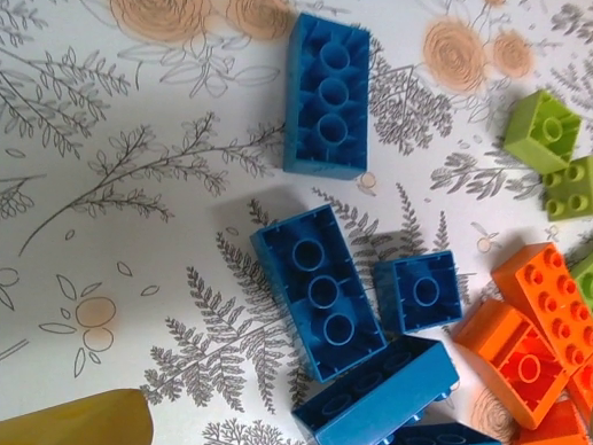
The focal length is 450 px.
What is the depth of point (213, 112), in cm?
18.8
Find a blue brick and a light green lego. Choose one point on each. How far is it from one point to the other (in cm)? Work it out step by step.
Blue brick: pixel (327, 99), depth ≈ 19.4 cm
Light green lego: pixel (540, 135), depth ≈ 23.6 cm
Gap across the image ≈ 11.0 cm
Depth gap = 23.6 − 19.4 = 4.2 cm
Straight-line distance = √(gap across the image² + depth gap²) = √(11.0² + 4.2²) = 11.8 cm
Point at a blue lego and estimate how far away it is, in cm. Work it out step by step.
Location: (304, 256)
Edge pixels: (289, 220), (350, 365)
Size in the image = √((350 − 289)² + (365 − 220)²) = 157 px
Physical size ≈ 6.3 cm
Depth = focal length × physical size ÷ size in the image = 450 × 6.3 ÷ 157 = 18.1 cm
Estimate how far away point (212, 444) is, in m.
0.175
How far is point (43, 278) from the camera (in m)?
0.158
